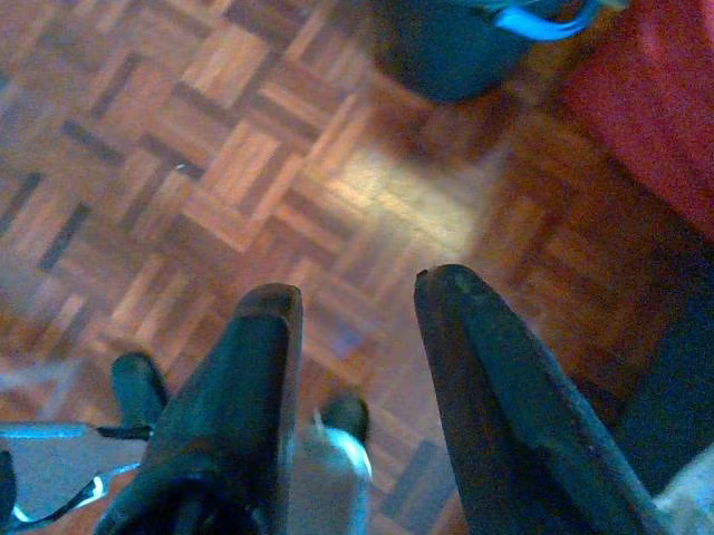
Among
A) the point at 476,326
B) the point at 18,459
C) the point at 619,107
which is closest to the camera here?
the point at 476,326

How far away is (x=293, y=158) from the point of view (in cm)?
70.7

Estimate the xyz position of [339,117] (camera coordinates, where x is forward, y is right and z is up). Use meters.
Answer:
(0.705, -0.026, 0.227)

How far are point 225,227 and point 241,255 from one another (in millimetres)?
51

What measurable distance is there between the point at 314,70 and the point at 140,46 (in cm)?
29.2

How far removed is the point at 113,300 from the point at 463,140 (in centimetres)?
59.7

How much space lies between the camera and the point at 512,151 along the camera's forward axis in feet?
2.240

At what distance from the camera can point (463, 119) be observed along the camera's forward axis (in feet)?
2.268

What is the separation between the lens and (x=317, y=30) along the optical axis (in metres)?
0.716

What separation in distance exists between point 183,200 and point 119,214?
0.106 metres

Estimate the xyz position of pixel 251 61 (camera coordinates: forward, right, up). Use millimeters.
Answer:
(722, -168, 322)

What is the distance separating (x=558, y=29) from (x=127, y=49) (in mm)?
656

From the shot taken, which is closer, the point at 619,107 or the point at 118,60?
the point at 619,107

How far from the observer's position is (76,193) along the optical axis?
727mm

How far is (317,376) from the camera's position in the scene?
68.2cm

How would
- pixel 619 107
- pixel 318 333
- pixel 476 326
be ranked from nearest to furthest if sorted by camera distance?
pixel 476 326 → pixel 619 107 → pixel 318 333

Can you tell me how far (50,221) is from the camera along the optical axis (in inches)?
28.68

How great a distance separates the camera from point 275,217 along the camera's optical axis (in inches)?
27.69

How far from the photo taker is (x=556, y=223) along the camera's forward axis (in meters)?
0.673

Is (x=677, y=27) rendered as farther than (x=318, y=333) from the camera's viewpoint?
No

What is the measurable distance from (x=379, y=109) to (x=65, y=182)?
1.700 ft

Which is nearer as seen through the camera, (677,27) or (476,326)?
(476,326)

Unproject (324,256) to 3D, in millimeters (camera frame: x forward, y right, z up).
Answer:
(694, -50, 10)
